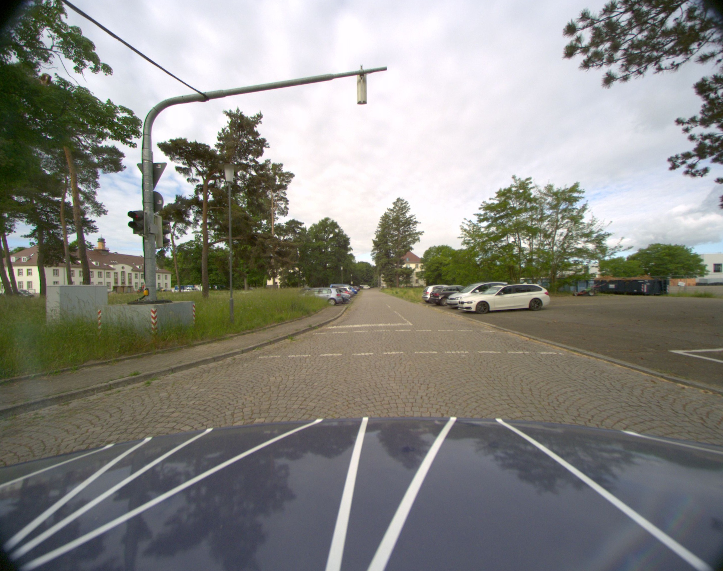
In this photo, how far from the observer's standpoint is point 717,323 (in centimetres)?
866

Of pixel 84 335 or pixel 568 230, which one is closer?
pixel 84 335

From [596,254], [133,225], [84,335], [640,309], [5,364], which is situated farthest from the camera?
[596,254]

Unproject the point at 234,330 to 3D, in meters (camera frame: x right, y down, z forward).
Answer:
(-4.03, 1.43, 8.31)

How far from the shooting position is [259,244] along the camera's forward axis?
19.3 m

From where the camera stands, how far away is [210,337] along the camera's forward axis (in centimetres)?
763

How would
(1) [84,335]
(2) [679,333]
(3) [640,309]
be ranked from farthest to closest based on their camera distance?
(3) [640,309] > (2) [679,333] > (1) [84,335]

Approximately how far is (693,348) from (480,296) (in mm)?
8839

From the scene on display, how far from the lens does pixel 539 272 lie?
74.4ft

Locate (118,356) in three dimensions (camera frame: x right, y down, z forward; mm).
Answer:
(-5129, 1507, 5558)

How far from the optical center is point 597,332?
8.30 m

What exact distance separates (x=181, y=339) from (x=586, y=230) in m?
28.6

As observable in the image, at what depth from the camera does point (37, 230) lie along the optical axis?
3965 centimetres

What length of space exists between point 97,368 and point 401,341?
683 centimetres

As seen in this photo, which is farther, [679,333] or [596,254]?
[596,254]

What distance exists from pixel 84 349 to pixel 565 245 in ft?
101

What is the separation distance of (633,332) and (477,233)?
16686mm

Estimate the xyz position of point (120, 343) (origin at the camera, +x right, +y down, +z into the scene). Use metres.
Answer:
(-5.35, 1.30, 5.84)

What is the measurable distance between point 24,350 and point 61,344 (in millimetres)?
470

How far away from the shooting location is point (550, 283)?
23950 mm

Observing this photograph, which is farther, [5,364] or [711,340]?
[711,340]

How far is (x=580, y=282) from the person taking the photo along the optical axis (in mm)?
24442

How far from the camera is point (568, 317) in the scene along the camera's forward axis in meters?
11.5
